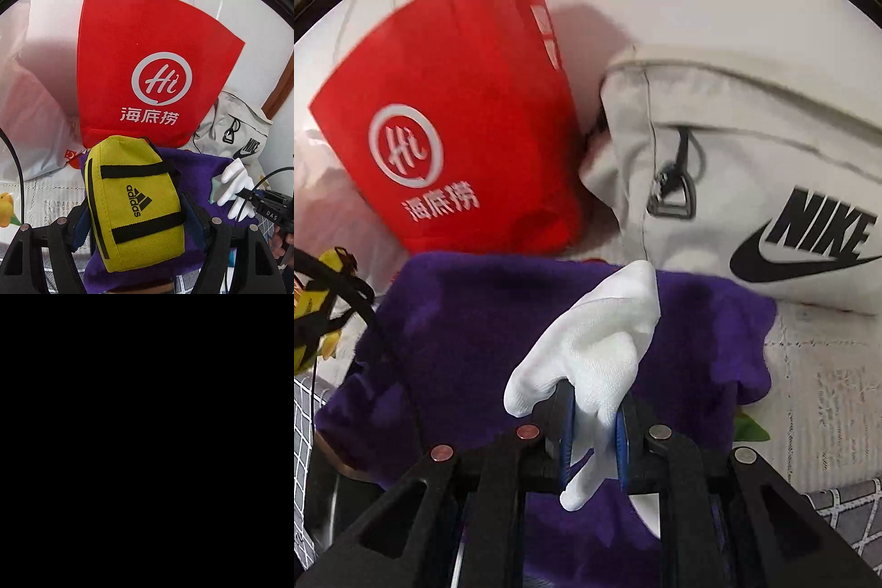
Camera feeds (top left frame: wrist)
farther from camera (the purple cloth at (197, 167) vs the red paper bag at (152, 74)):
purple cloth
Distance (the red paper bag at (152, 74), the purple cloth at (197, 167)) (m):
0.216
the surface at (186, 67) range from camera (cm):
15.9
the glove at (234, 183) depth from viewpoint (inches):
8.2
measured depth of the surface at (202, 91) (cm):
19.6
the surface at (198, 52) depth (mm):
143
